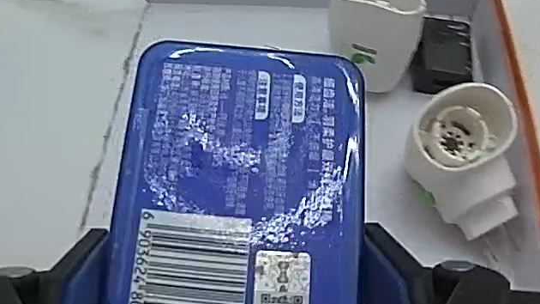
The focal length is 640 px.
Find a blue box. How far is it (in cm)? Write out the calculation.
Position in the image: (240, 216)
Opposite edges: (110, 221), (360, 238)
Span in pixels = sqrt((360 - 110)^2 + (238 - 221)^2) = 251 px
Physical span ≈ 5.0 cm
Distance from the camera = focal length * physical span / span in pixels = 640 * 5.0 / 251 = 12.7 cm
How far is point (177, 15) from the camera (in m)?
0.430
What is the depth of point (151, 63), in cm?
14.3
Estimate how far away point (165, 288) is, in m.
0.118
